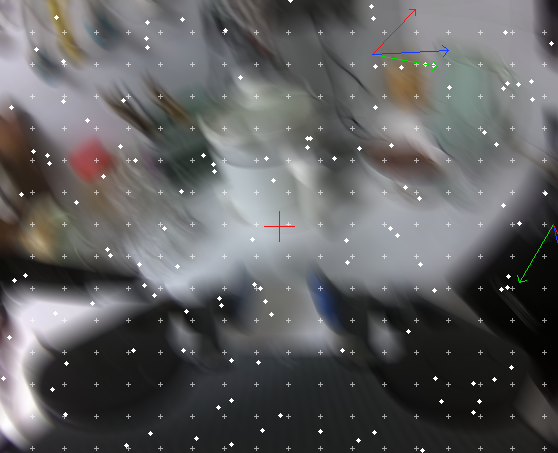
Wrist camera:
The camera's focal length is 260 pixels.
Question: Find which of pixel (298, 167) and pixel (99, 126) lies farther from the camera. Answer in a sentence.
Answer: Ranking pixel (298, 167) and pixel (99, 126) by depth, the farther comes out as pixel (99, 126).

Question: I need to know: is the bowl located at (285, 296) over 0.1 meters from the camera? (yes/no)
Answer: yes

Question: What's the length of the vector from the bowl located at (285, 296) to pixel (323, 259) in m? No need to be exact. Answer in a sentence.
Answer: The real-world distance between the bowl located at (285, 296) and pixel (323, 259) is approximately 0.09 meters.

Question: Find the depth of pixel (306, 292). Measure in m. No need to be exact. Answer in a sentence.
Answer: Looking through the camera, pixel (306, 292) is about 0.27 meters away.

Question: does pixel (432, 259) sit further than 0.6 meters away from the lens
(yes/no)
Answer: no

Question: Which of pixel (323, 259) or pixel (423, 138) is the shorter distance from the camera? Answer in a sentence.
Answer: Looking at pixel (323, 259) and pixel (423, 138), the camera sits closer to pixel (323, 259).

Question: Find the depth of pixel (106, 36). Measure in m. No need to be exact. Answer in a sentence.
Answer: The camera's distance to pixel (106, 36) comes out to 0.34 meters.

